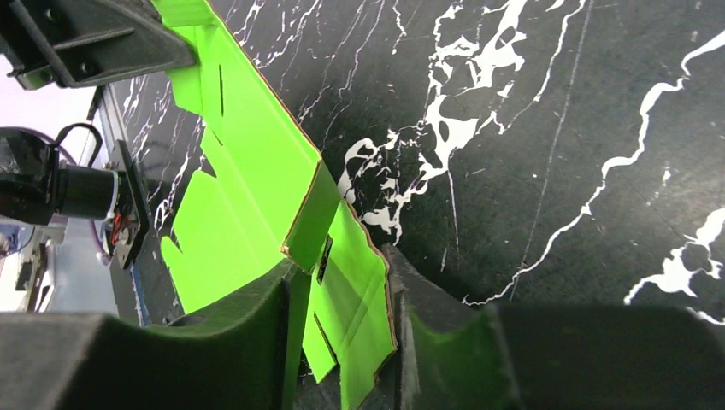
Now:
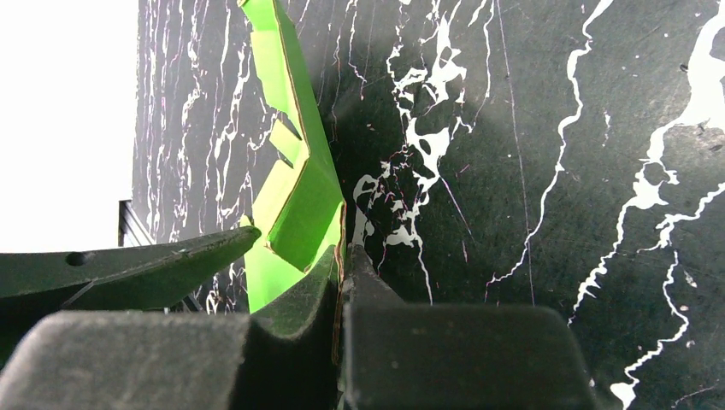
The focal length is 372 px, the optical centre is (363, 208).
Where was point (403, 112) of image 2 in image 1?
[433, 84]
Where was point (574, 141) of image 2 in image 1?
[616, 187]
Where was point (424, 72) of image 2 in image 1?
[475, 47]
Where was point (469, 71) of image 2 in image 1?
[527, 64]
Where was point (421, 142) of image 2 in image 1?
[441, 124]
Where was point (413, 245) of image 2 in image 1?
[390, 232]
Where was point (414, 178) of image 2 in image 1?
[418, 162]
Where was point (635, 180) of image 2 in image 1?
[669, 256]
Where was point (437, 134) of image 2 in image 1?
[462, 122]
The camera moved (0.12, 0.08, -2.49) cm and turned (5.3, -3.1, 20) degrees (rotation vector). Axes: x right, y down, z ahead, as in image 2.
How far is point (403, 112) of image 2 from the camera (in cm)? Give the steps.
Match in image 1: (433, 84)
Lens distortion: small
Corrected for the turn = (433, 84) rotated by (-5.3, 3.1, -20) degrees = (411, 100)
Parallax in y = 100 - 112 = -12 px
Pixels from centre = 100 - 208 = -108 px
Depth = (focal length * move down - pixels from centre * move ahead) / parallax = (372 * 0.08 - (-108) * (-2.49)) / (-12) = (29.76 - 268.92) / (-12) = -239.16 / (-12) = 19.9 cm
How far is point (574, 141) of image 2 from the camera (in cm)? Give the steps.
Match in image 1: (616, 187)
Lens distortion: small
Corrected for the turn = (616, 187) rotated by (-5.3, 3.1, -20) degrees = (626, 130)
Parallax in x = 626 - 574 = 52 px
Pixels from centre = 626 - 363 = 263 px
Depth = (focal length * move right - pixels from centre * move ahead) / parallax = (372 * 0.12 - 263 * (-2.49)) / 52 = (44.64 - (-654.87)) / 52 = 699.51 / 52 = 13.5 cm
